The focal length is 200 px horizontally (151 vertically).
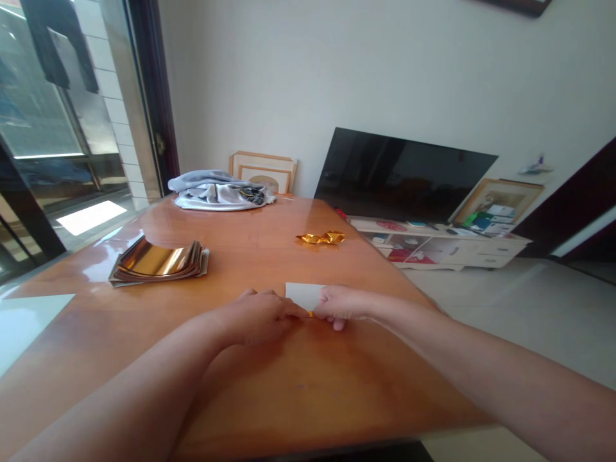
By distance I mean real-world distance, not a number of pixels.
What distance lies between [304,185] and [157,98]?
3.320 feet

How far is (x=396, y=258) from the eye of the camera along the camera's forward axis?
199.3cm

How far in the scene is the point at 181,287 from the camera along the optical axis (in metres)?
0.378

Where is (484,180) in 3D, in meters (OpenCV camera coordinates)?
(1.490, -0.565, 1.915)

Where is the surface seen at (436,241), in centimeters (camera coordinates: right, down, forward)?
(111.8, 12.4, 190.5)

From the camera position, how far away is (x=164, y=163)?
116.5 centimetres

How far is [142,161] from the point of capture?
115.1 cm

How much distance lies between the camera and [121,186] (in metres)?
2.489

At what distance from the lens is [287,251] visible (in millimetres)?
573

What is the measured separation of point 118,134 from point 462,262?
9.719 ft

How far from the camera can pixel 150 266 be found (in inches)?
13.88

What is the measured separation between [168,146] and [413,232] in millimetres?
1930

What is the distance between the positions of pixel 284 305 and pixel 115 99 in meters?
1.512

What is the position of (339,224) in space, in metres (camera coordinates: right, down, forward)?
(0.126, -0.033, 0.856)

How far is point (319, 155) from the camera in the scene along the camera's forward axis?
1427 mm

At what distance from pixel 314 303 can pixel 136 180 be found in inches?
60.02

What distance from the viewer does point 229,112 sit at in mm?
1393
